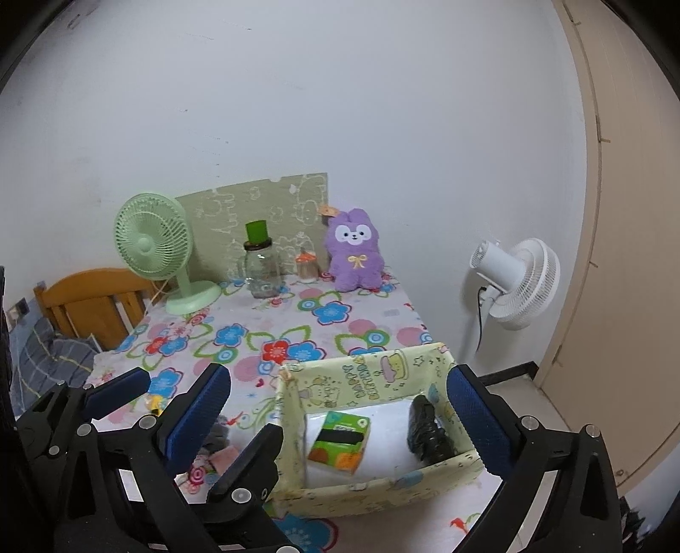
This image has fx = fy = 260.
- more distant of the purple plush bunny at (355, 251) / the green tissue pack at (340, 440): purple plush bunny
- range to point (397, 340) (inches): 18
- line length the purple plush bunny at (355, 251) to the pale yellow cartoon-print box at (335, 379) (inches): 16
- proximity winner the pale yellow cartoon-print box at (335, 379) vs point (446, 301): pale yellow cartoon-print box at (335, 379)
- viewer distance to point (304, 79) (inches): 21
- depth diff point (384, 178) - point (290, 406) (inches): 16
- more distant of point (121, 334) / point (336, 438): point (121, 334)
